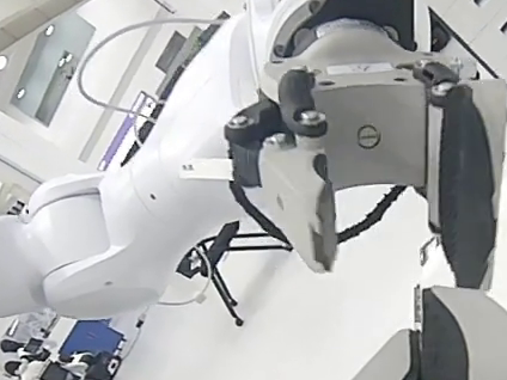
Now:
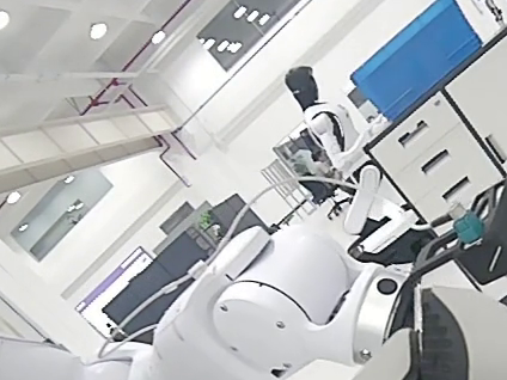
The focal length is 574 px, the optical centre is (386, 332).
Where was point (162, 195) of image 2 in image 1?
[148, 28]
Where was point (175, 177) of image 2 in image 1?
[156, 5]
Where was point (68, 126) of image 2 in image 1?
out of view
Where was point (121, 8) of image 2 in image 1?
out of view
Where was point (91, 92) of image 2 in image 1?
out of view
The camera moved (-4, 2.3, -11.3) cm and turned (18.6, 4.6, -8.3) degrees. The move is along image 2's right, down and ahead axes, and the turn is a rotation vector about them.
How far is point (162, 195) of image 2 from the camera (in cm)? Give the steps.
Same point in image 1: (148, 28)
Lens distortion: too large to triangulate
Depth ≈ 610.8 cm
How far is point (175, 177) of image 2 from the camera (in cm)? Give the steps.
Same point in image 1: (156, 5)
Lens distortion: too large to triangulate
Depth ≈ 611.2 cm
